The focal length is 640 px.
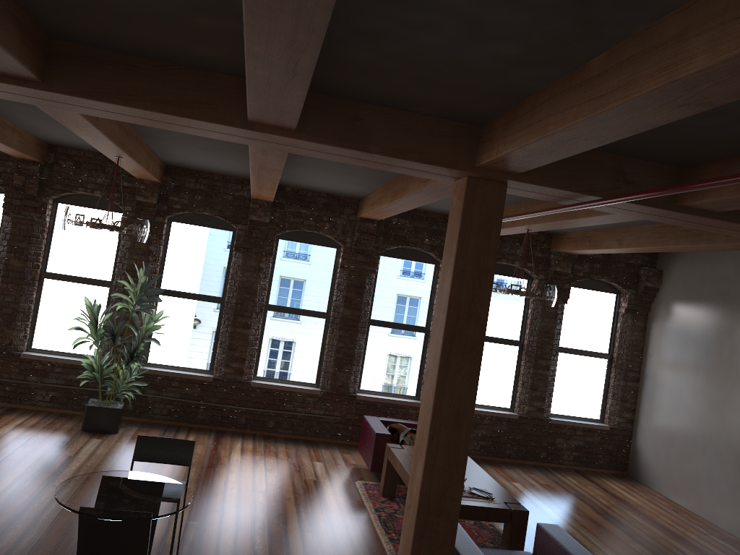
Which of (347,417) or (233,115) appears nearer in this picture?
(233,115)

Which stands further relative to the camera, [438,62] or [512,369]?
[512,369]

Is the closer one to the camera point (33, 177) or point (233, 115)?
point (233, 115)

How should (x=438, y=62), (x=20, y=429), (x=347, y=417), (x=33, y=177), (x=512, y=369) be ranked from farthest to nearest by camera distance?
(x=512, y=369) → (x=347, y=417) → (x=33, y=177) → (x=20, y=429) → (x=438, y=62)

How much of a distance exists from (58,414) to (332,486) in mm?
3748

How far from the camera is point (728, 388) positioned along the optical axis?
7948mm

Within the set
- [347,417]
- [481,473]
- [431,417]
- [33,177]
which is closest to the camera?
[431,417]

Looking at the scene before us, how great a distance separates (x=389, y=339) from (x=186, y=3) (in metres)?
6.86

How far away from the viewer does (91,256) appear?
336 inches

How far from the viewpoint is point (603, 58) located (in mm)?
2694

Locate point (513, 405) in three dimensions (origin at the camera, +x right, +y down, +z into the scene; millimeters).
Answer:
(2130, 2333, 9505)

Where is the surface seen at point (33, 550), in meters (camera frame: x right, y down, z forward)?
(-2.42, 2.18, 4.61)

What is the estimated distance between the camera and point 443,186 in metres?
5.14

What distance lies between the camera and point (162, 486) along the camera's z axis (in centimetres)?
373

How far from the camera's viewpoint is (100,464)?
6.57 meters

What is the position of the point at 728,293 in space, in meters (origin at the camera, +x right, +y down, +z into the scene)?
(4.59, 0.58, 8.21)

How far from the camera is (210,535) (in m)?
5.31

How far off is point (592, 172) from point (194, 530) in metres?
4.26

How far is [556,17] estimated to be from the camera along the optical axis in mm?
2444

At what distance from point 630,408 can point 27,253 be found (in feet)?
28.8

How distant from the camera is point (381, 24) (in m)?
2.77

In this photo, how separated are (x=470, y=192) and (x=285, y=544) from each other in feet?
11.0

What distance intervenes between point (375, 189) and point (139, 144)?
274cm
